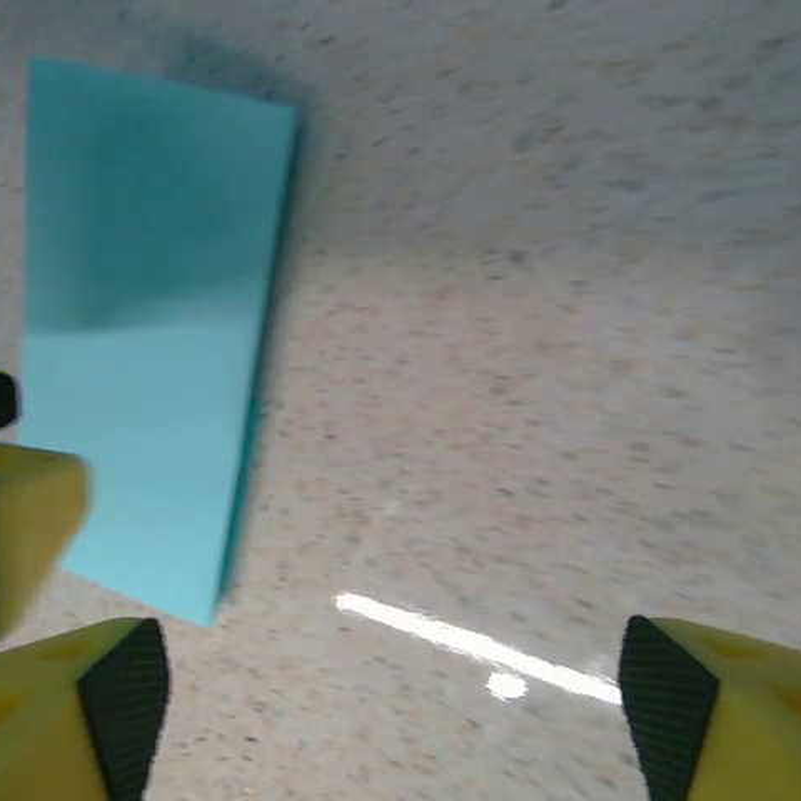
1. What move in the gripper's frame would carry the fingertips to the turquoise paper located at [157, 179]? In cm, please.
8.1 to the left / 4.3 up / 17.0 forward
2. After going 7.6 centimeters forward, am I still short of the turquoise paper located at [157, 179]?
yes
